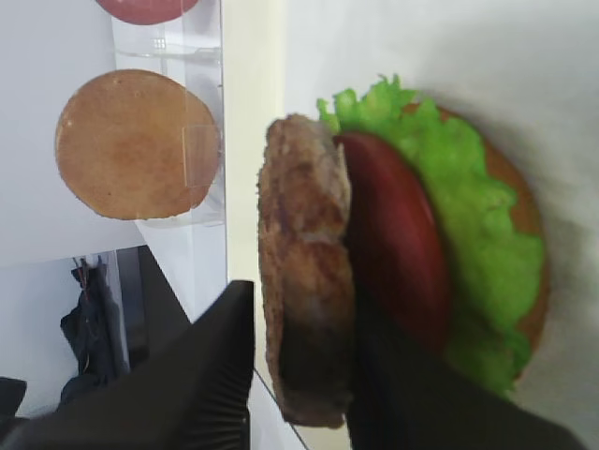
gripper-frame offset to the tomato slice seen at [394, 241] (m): right: 0.023, up: 0.020 and back: 0.002
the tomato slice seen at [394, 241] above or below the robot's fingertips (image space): above
